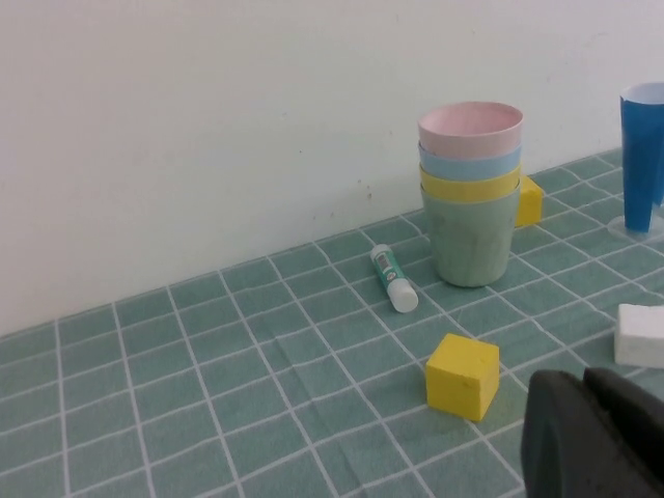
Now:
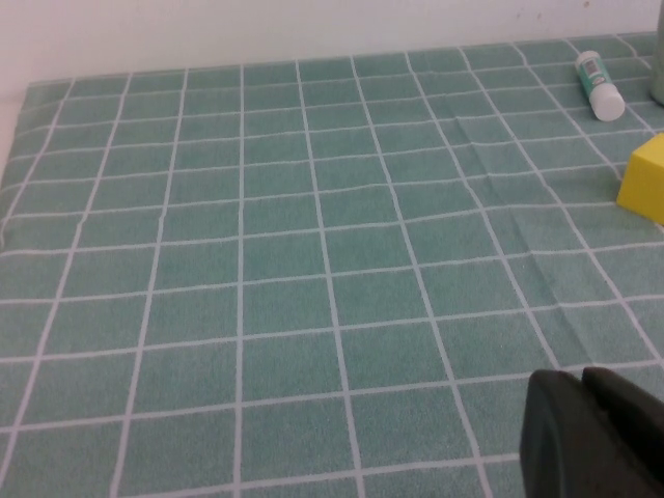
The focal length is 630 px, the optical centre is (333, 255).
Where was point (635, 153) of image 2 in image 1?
[429, 363]
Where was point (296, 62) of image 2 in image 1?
[113, 305]
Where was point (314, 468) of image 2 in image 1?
out of view
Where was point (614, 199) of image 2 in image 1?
[426, 401]
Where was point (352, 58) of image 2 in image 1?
[168, 289]
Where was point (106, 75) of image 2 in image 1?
out of view
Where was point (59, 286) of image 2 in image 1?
out of view
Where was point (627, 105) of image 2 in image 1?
[421, 292]
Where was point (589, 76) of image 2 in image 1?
[383, 271]
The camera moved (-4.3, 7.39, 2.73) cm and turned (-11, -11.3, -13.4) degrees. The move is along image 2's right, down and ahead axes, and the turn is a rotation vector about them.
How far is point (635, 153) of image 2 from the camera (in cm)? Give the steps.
In image 1: (429, 363)
Lens distortion: small
Corrected for the turn = (429, 363) rotated by (11, 11.3, 13.4) degrees = (543, 279)
Disparity in y = 279 − 153 = 126 px
Pixels from centre = 279 − 255 = 24 px
Depth = (focal length × move down − pixels from centre × move ahead) ÷ disparity = (630 × 7.39 − 24 × 2.73) ÷ 126 = (4655.7 − 65.52) ÷ 126 = 4590.18 ÷ 126 = 36.4 cm
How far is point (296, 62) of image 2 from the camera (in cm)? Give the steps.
In image 1: (113, 305)
Lens distortion: small
Corrected for the turn = (113, 305) rotated by (11, 11.3, 13.4) degrees = (251, 148)
Disparity in y = 148 − 62 = 86 px
Pixels from centre = 148 − 255 = -107 px
Depth = (focal length × move down − pixels from centre × move ahead) ÷ disparity = (630 × 7.39 − (-107) × 2.73) ÷ 86 = (4655.7 − (-292.11)) ÷ 86 = 4947.81 ÷ 86 = 57.5 cm
